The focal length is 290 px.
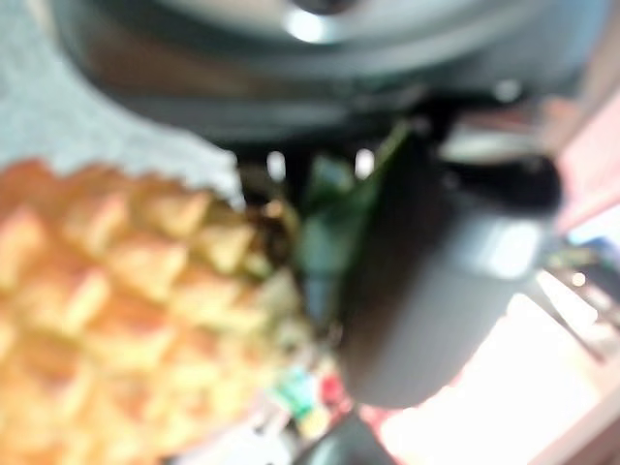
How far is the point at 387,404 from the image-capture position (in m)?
0.075

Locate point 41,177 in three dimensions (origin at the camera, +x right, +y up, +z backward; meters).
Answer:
(-0.075, 0.018, -0.078)

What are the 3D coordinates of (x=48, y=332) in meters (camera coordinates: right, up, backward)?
(-0.059, -0.019, -0.063)

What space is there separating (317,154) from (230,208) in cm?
3.2

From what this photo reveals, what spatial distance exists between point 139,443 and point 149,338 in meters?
0.028

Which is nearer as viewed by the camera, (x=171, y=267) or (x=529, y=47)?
(x=529, y=47)

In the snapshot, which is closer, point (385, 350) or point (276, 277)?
point (385, 350)

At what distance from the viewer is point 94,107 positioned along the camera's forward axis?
465 mm

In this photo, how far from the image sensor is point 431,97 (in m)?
0.049

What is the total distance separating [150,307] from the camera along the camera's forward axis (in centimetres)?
7.2

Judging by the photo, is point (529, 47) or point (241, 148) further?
point (241, 148)

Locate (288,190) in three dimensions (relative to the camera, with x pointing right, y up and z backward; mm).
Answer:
(-10, 16, -86)

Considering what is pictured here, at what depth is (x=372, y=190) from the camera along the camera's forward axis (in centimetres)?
6.1

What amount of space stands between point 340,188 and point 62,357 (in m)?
0.072

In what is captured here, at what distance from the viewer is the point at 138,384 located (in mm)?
71

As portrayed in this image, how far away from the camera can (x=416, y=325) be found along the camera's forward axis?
0.057 m

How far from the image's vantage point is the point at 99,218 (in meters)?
0.070

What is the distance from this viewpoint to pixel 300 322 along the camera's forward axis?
0.088 metres

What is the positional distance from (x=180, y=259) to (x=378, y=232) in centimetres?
5.1

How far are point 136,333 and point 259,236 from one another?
0.039m

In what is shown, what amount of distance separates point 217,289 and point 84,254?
3.0 centimetres
